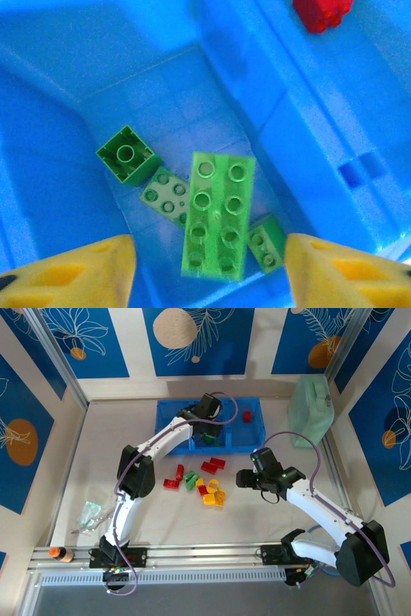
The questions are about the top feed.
To be level with the red brick @ (322, 11), the gripper must still advance 17.8 cm.
To face the red brick @ (322, 11) head-on, the hand should translate 9.7 cm right and 8.9 cm up.
In the pointing direction, the distance still to close between the jaws and the small green block @ (127, 155) is 10.2 cm.
To line up with the pale green plate @ (166, 195), the gripper must shift left.
